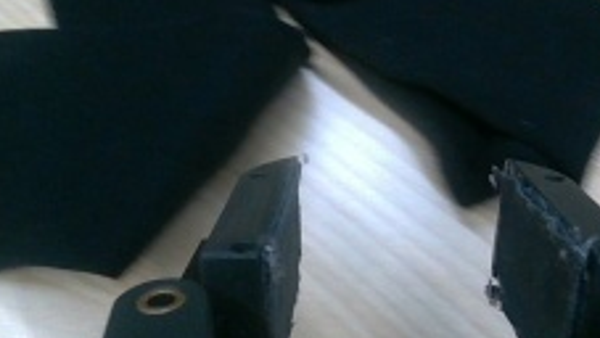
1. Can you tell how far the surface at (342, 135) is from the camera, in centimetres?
About 18.3 cm.
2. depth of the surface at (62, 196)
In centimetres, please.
About 17.2 cm.
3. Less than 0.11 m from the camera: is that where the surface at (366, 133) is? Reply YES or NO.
NO.
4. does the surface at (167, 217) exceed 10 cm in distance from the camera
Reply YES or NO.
YES.
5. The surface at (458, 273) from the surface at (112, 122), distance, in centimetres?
About 11.4 cm.
